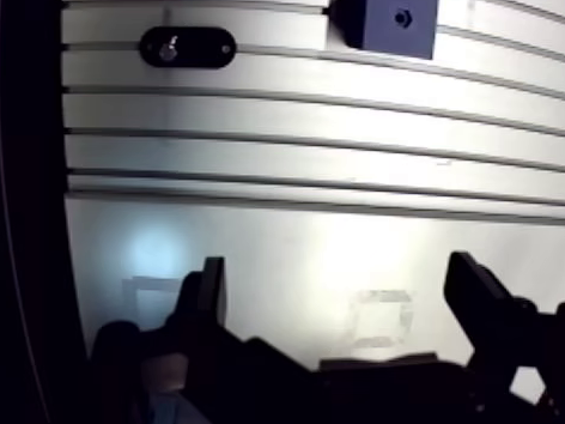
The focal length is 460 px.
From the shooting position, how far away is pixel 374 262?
1.899ft

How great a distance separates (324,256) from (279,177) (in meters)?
0.115

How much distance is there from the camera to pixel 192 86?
1.610 feet

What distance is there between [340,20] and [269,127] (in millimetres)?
144

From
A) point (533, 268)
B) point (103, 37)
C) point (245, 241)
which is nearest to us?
point (103, 37)

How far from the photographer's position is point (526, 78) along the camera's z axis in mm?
503

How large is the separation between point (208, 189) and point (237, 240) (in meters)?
0.070

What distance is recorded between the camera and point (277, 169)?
53.2 centimetres

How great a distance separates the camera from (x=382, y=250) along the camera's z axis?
1.880 feet

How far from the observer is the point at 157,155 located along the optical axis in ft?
1.689

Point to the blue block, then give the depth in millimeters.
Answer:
[390,19], 405 millimeters

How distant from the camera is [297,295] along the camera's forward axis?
0.591m

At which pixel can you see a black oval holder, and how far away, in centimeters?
[187,47], 45.3 centimeters

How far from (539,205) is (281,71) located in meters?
0.402

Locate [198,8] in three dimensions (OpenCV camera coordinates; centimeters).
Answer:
(-8.9, -21.8, 45.4)

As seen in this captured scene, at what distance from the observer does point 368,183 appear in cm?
54.8

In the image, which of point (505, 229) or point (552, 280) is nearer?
point (505, 229)

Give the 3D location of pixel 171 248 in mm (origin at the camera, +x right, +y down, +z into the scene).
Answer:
(-135, 45, 549)

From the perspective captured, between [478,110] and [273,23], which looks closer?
[273,23]
